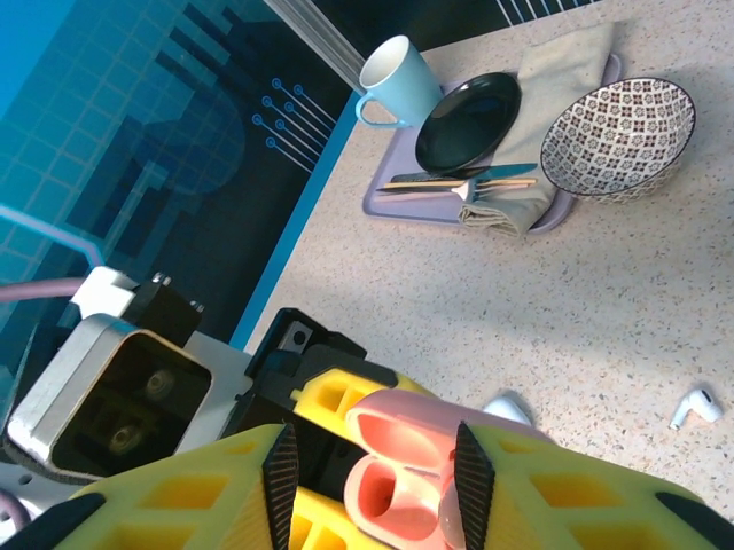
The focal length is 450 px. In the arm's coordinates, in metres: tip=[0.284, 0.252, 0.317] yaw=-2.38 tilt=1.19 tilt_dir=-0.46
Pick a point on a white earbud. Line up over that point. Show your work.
White earbud: at (700, 401)
Where the gripper would land: (438, 465)
Error right in the picture ≈ 0.041 m
Error up in the picture ≈ 0.077 m
Picture right, in the arm's axes = (cos(yaw), sin(yaw)) = (cos(-2.38), sin(-2.38)) = (-0.724, -0.690)
Picture up, in the arm's axes = (-sin(yaw), cos(yaw)) = (0.690, -0.724)
Move = error right × picture right + error up × picture up = 0.041 × (-0.724, -0.690) + 0.077 × (0.690, -0.724) = (0.023, -0.084) m
Target = tip + move = (0.284, 0.252) + (0.023, -0.084) = (0.307, 0.168) m
Distance to move = √(0.023² + (-0.084)²) = 0.087 m
Lined up before moving (within 0.02 m)? 0.087 ≥ 0.02, so no
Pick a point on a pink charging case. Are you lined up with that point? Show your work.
Pink charging case: at (396, 487)
Where the gripper would land: (438, 465)
Error right in the picture ≈ -0.022 m
Error up in the picture ≈ -0.001 m
Picture right, in the arm's axes = (cos(yaw), sin(yaw)) = (cos(-2.38), sin(-2.38)) = (-0.724, -0.690)
Picture up, in the arm's axes = (-sin(yaw), cos(yaw)) = (0.690, -0.724)
Move = error right × picture right + error up × picture up = -0.022 × (-0.724, -0.690) + (-0.001) × (0.690, -0.724) = (0.015, 0.016) m
Target = tip + move = (0.284, 0.252) + (0.015, 0.016) = (0.299, 0.268) m
Distance to move = √(0.015² + 0.016²) = 0.022 m
Lined up (within 0.02 m)? 0.022 ≥ 0.02, so no
